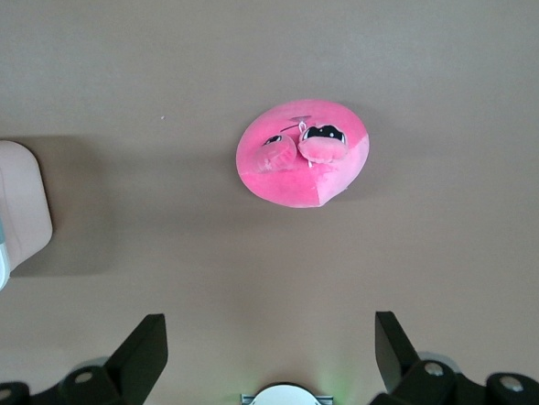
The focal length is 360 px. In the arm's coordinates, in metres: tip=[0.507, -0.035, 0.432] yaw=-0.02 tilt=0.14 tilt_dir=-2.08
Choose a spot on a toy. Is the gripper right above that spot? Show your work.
Toy: pixel (306, 166)
Spot straight below the gripper: (298, 183)
Offset right in the image: about 0.009 m
Offset up in the image: about 0.023 m
Image right, in the arm's axes = (cos(yaw), sin(yaw)) = (cos(-0.02), sin(-0.02)) = (1.000, -0.020)
Image up, in the arm's axes = (-sin(yaw), cos(yaw)) = (0.020, 1.000)
Move = offset right * image right + offset up * image up = 0.009 * (1.000, -0.020) + 0.023 * (0.020, 1.000) = (0.009, 0.023) m
Goal = tip + move = (0.507, -0.035) + (0.009, 0.023) = (0.516, -0.012) m
Length of the move = sqrt(0.009^2 + 0.023^2) = 0.025 m
Lined up (within 0.02 m)? 0.025 >= 0.02, so no
